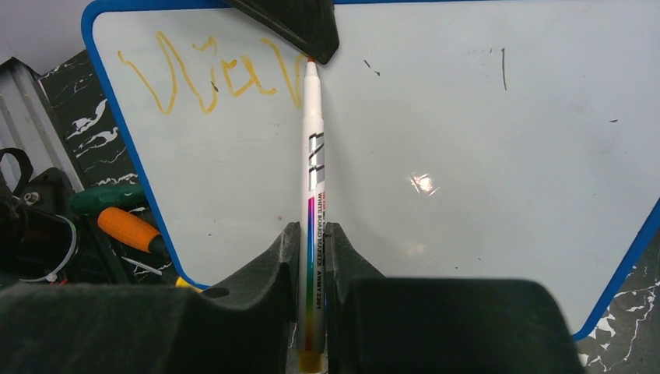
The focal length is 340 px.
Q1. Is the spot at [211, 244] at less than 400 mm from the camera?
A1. yes

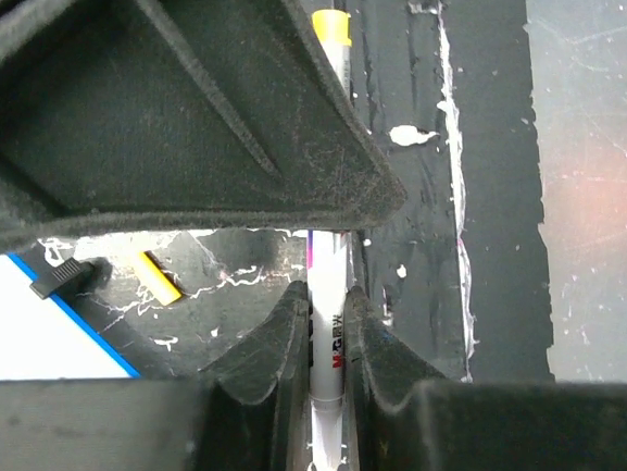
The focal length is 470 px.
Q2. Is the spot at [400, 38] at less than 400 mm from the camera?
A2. yes

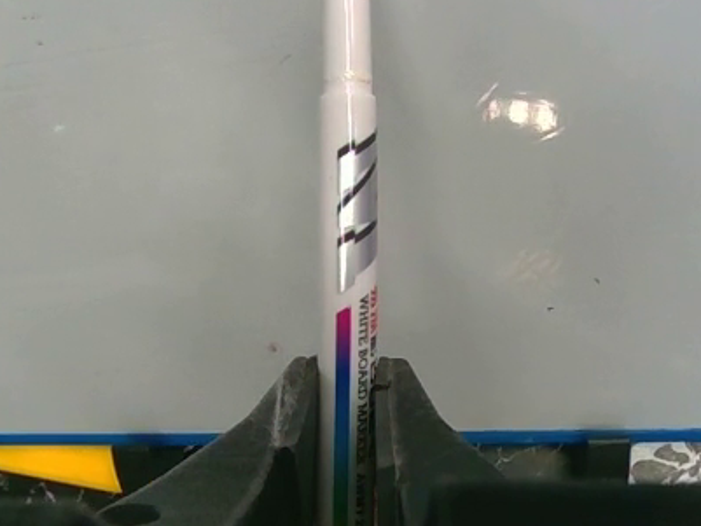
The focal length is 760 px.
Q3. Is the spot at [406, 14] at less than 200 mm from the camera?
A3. yes

